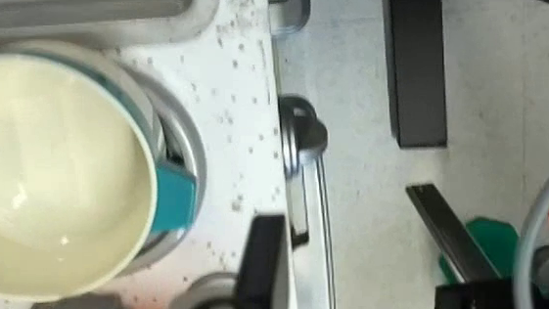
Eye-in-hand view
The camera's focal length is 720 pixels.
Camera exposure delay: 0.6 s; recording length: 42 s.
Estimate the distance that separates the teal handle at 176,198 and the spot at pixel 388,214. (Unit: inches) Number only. 26.3
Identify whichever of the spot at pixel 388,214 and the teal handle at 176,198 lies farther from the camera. spot at pixel 388,214
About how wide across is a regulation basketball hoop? A regulation basketball hoop is about 46 centimetres (18 inches) across.
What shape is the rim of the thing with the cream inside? Its rim is round, though the photo's edge cuts part of it off.
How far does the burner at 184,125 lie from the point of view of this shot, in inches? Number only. 16.4
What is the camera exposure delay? The camera exposure delay is 0.6 s.
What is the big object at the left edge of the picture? It is a pot with a cream interior.
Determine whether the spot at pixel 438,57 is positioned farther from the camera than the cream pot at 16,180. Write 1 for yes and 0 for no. 1
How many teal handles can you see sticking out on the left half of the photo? Just one.
